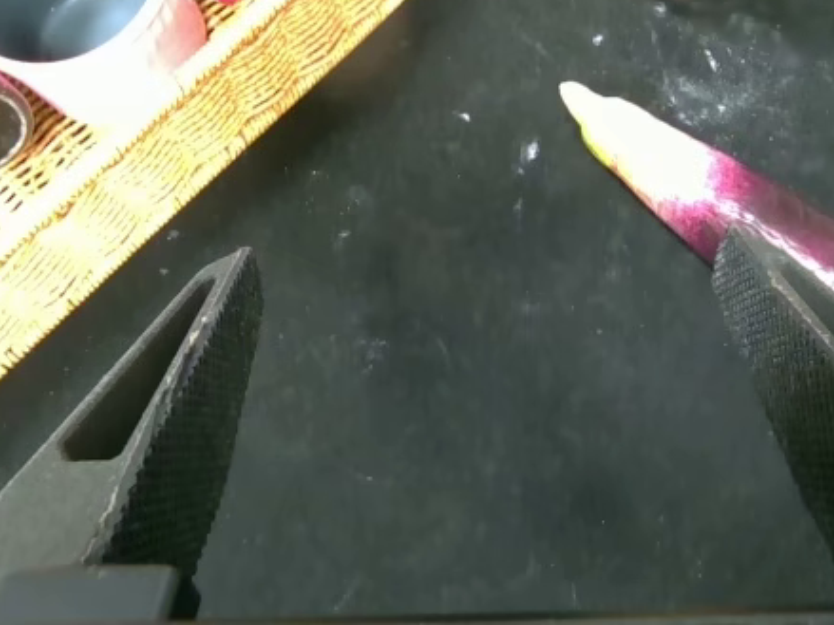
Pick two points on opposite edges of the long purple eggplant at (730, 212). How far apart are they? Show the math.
Real span ≈ 4.0 cm
Endpoints: (704, 258), (753, 172)
Span in the image = √((753 - 704)² + (258 - 172)²) = 99 px
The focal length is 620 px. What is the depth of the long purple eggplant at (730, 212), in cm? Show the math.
Depth = focal length · real span / span in the image = 620 · 4.0 / 99 = 25.1 cm
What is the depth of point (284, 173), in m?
0.29
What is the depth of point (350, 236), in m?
0.28
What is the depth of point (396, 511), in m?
0.26
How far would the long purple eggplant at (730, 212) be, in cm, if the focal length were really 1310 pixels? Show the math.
Depth = focal length · real span / span in the image = 1310 · 4.0 / 99 = 52.9 cm
